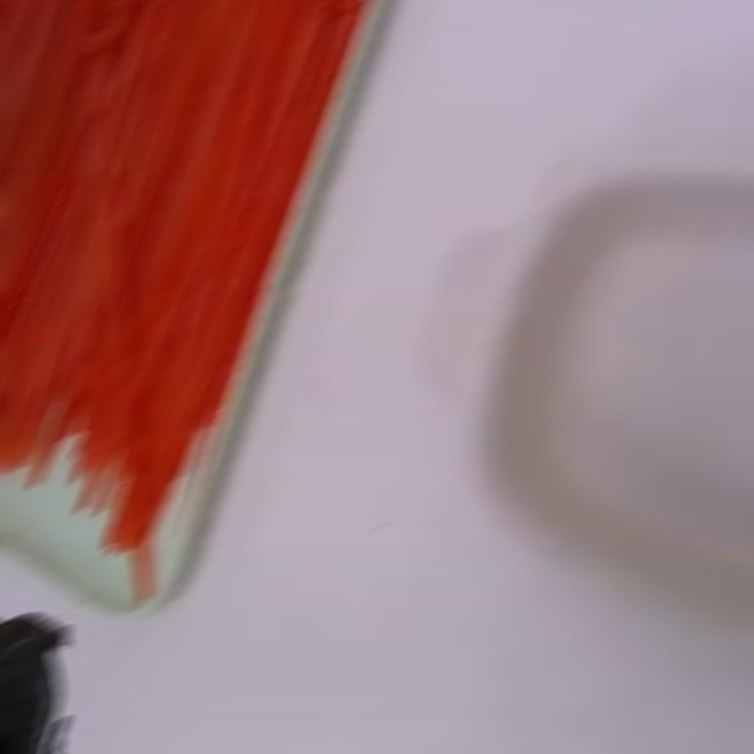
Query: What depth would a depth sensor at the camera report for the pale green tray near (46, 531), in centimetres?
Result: 37.6 cm
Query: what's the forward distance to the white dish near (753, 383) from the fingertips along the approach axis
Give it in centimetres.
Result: 17.0 cm
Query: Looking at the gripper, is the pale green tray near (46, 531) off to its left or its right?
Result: left
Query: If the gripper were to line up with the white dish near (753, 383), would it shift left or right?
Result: right
